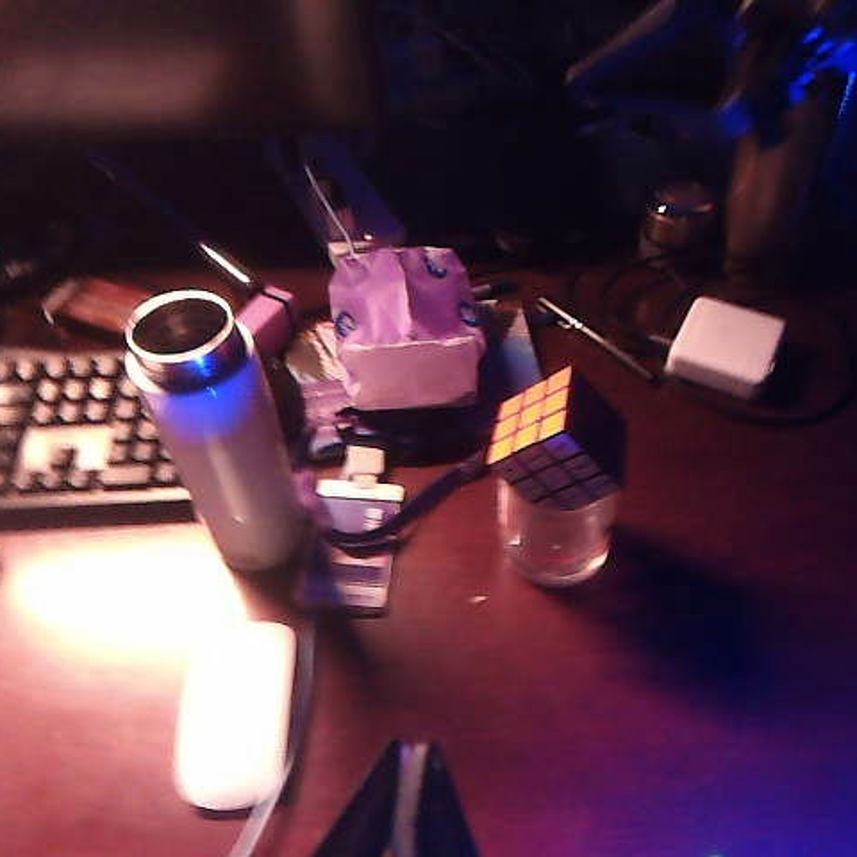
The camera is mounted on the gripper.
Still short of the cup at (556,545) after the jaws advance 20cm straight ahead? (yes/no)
Yes
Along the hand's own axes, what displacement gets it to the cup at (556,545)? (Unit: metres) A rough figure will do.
0.05m right, 0.23m down, 0.35m forward
